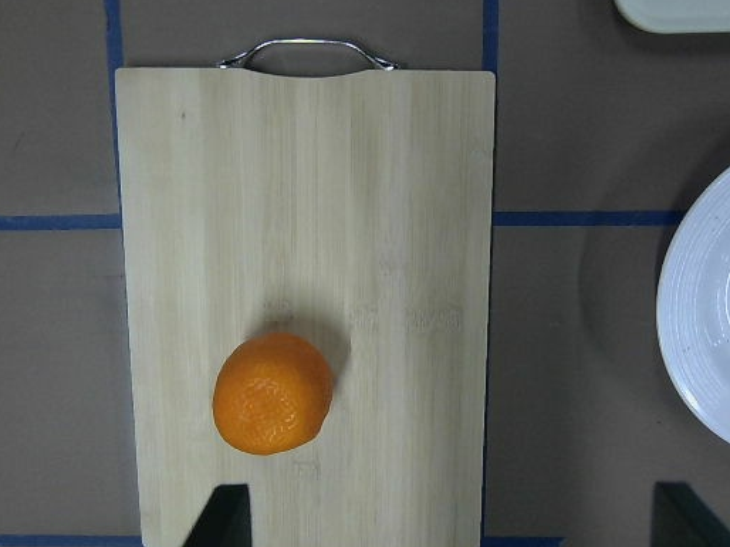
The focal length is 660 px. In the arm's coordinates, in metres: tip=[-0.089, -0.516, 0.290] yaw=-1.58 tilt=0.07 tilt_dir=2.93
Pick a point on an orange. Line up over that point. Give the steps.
Orange: pixel (273, 395)
Going straight down, the gripper lands at: (418, 280)
Gap right in the image ≈ -0.086 m
Gap up in the image ≈ -0.055 m
Image right, in the arm's axes = (cos(yaw), sin(yaw)) = (cos(-1.58), sin(-1.58)) = (-0.009, -1.000)
Image up, in the arm's axes = (-sin(yaw), cos(yaw)) = (1.000, -0.009)
Move = gap right × image right + gap up × image up = -0.086 × (-0.009, -1.000) + (-0.055) × (1.000, -0.009) = (-0.054, 0.086) m
Target = tip + move = (-0.089, -0.516) + (-0.054, 0.086) = (-0.143, -0.430) m
Distance to move = √((-0.054)² + 0.086²) = 0.102 m
Lined up already (within 0.02 m)? 0.102 ≥ 0.02, so no
